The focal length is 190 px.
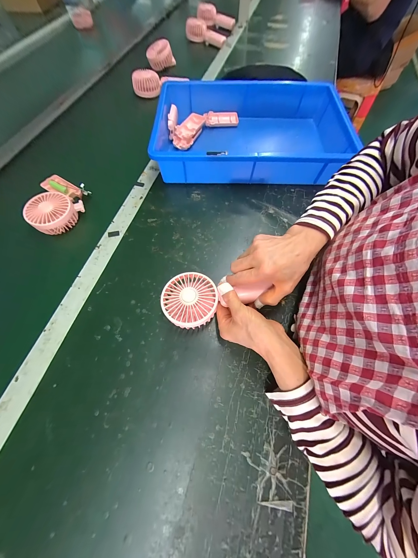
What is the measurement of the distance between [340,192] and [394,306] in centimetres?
18.6

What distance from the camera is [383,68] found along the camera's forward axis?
1.241 meters

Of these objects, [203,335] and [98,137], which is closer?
[203,335]

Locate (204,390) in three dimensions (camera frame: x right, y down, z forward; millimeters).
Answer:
(-7, 168, 289)

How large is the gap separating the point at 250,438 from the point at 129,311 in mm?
265

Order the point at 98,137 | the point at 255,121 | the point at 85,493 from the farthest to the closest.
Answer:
the point at 98,137
the point at 255,121
the point at 85,493

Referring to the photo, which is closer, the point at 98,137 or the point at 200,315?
the point at 200,315

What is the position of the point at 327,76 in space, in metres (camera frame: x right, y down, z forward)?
(0.496, -0.847, 0.797)

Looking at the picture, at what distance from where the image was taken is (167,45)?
691 mm

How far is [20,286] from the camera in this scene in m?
0.539

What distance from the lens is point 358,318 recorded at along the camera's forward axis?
18.5cm

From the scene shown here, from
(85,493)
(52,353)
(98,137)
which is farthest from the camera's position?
(98,137)

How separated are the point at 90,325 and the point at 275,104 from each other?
72.1 cm

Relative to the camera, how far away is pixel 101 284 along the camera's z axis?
1.151ft

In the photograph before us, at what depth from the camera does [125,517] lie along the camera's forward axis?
0.764ft

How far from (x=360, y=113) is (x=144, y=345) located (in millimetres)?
1996

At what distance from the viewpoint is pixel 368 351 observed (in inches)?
7.01

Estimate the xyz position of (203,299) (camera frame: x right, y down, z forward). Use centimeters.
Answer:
(-0.9, 3.2, 29.3)

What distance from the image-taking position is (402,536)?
164mm

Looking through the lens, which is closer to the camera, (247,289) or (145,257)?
(247,289)

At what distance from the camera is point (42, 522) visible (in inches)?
9.11

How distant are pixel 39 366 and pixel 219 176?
488 millimetres

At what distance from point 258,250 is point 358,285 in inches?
4.54
